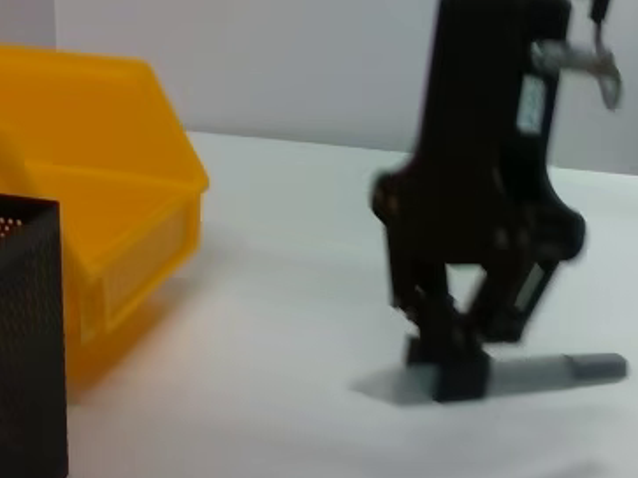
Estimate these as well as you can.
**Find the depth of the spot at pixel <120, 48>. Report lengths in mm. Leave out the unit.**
864

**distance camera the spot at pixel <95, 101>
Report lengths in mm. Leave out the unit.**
552

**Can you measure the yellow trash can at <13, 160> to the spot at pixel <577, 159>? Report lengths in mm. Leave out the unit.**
2334

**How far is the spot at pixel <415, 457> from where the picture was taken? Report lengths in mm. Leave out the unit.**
433

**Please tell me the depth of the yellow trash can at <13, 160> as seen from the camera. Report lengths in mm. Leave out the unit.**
426

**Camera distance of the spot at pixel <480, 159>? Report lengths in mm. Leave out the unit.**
350

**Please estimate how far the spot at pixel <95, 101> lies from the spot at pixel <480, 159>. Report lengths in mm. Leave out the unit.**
266

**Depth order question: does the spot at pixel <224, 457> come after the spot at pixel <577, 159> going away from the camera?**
no

